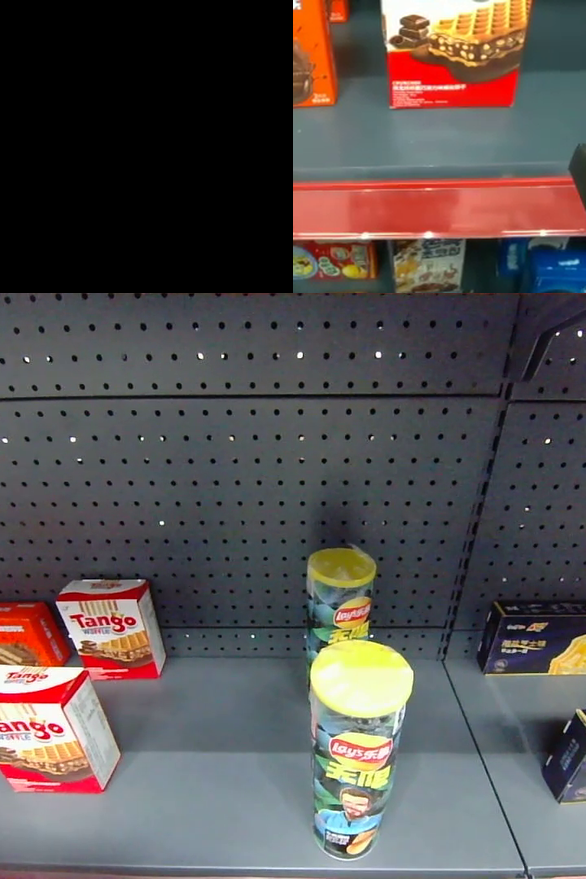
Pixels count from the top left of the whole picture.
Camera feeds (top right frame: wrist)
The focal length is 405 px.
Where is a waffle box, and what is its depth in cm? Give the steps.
Position in the image: (455, 25)
Edge pixels: (383, 30), (527, 30)
Apparent size = 527 − 383 = 144 px
Actual size ≈ 9.9 cm
Distance = focal length × actual size / apparent size = 405 × 9.9 / 144 = 27.8 cm
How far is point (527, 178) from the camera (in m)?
0.27
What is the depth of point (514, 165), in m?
0.27
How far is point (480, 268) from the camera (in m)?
0.69
